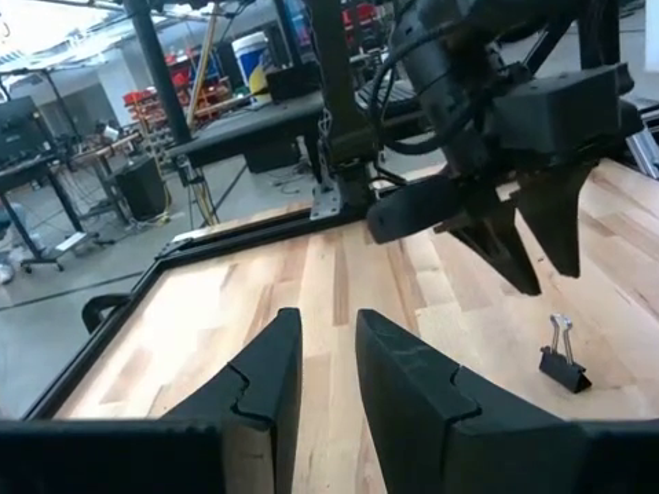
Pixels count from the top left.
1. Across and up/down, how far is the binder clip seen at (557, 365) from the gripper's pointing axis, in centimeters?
Right by 18.6 centimeters / down by 13.4 centimeters
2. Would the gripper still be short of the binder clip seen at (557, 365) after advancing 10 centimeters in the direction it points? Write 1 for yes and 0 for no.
1
